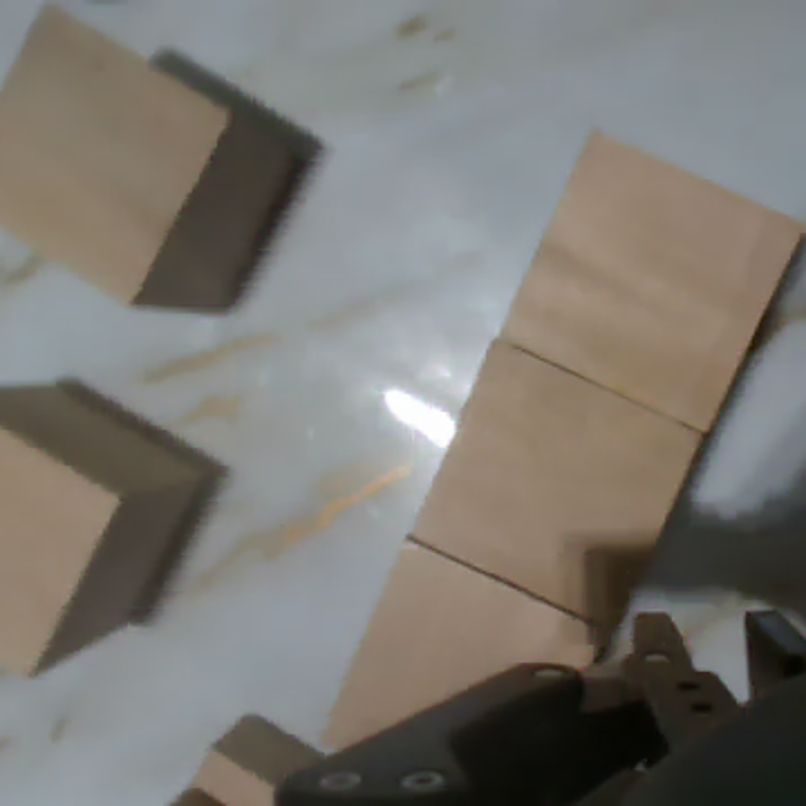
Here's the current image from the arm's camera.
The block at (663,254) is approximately 5.9 centimeters in width.
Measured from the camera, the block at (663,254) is 26.0 centimeters away.
